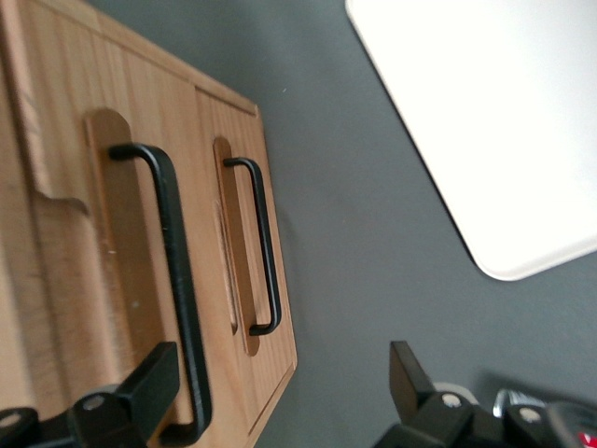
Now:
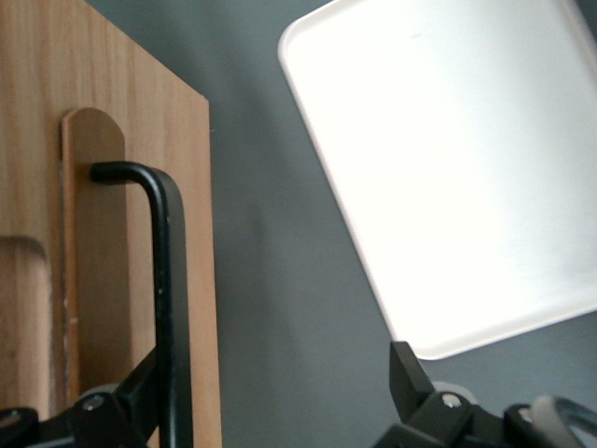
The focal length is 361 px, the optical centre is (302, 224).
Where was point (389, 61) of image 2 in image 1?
out of view
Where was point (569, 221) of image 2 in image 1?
out of view
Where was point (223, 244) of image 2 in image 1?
[306, 195]
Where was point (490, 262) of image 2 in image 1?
[566, 186]
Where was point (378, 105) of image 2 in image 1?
[447, 47]
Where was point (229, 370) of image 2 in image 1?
[321, 307]
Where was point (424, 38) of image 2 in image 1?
out of view
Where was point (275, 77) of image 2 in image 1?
[343, 31]
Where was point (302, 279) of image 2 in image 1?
[384, 220]
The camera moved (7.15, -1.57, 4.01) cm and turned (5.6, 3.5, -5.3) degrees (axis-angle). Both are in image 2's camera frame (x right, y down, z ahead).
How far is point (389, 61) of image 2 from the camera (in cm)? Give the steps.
In image 1: out of view, so can't triangulate
Estimated depth: about 37.7 cm
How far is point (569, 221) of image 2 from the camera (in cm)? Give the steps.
In image 1: out of view, so can't triangulate
Estimated depth: about 34.2 cm
